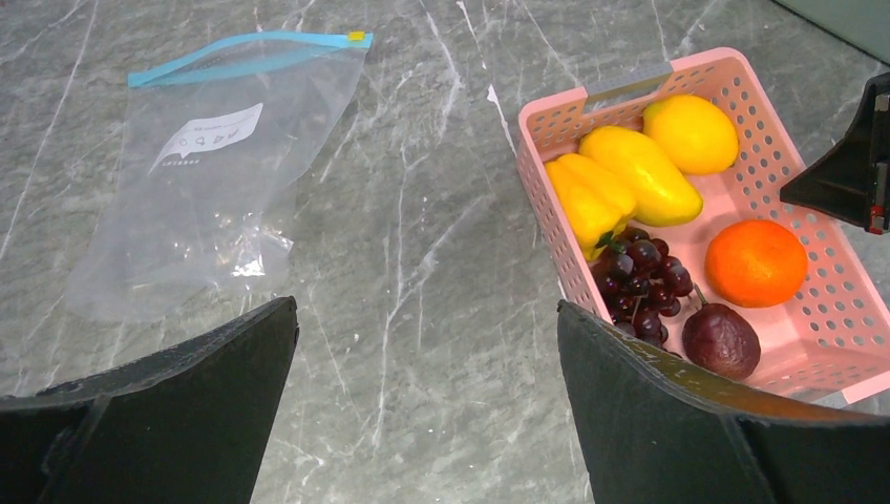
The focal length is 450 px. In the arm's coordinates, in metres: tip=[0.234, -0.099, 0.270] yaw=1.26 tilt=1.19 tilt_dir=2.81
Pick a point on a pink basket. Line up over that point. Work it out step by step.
Pink basket: at (823, 333)
Where the gripper would land: (417, 363)
Offset right in the picture ≈ 0.354 m
Offset up in the picture ≈ 0.029 m
Picture right, in the arm's axes = (cos(yaw), sin(yaw)) = (cos(1.26), sin(1.26)) = (0.306, 0.952)
Picture up, in the arm's axes = (-sin(yaw), cos(yaw)) = (-0.952, 0.306)
Move = offset right * picture right + offset up * picture up = 0.354 * (0.306, 0.952) + 0.029 * (-0.952, 0.306) = (0.081, 0.346) m
Goal = tip + move = (0.234, -0.099) + (0.081, 0.346) = (0.315, 0.247) m
Length of the move = sqrt(0.081^2 + 0.346^2) = 0.355 m
Lined up to begin with (within 0.02 m)? 0.355 >= 0.02, so no
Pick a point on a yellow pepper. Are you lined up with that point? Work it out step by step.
Yellow pepper: at (597, 200)
Where the gripper would land: (417, 363)
Offset right in the picture ≈ 0.143 m
Offset up in the picture ≈ 0.129 m
Picture right, in the arm's axes = (cos(yaw), sin(yaw)) = (cos(1.26), sin(1.26)) = (0.306, 0.952)
Picture up, in the arm's axes = (-sin(yaw), cos(yaw)) = (-0.952, 0.306)
Move = offset right * picture right + offset up * picture up = 0.143 * (0.306, 0.952) + 0.129 * (-0.952, 0.306) = (-0.079, 0.176) m
Goal = tip + move = (0.234, -0.099) + (-0.079, 0.176) = (0.155, 0.077) m
Length of the move = sqrt((-0.079)^2 + 0.176^2) = 0.193 m
Lined up (within 0.02 m)? 0.193 >= 0.02, so no
